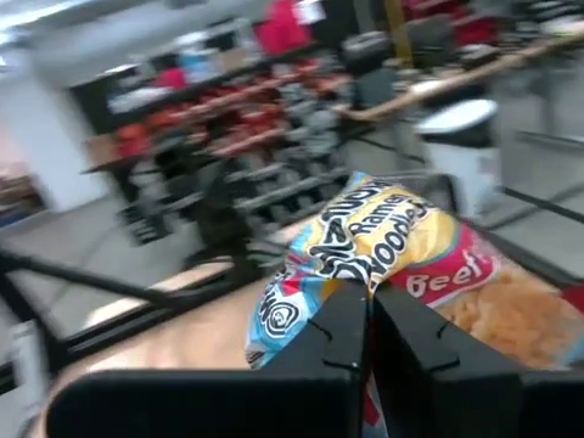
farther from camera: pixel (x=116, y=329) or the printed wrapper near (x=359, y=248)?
pixel (x=116, y=329)
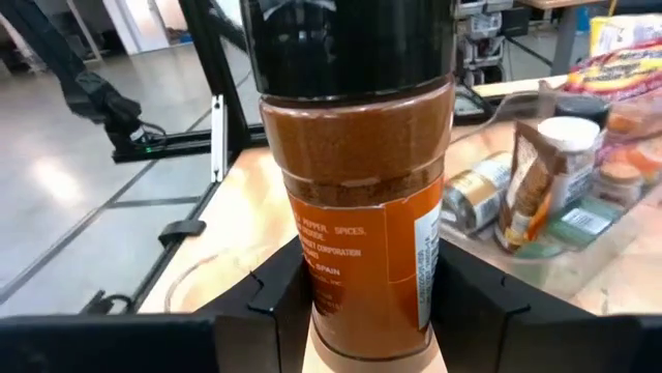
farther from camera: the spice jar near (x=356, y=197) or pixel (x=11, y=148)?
pixel (x=11, y=148)
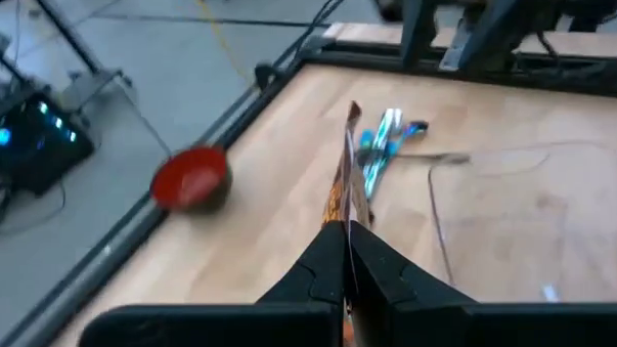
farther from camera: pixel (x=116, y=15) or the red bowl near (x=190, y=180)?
pixel (x=116, y=15)
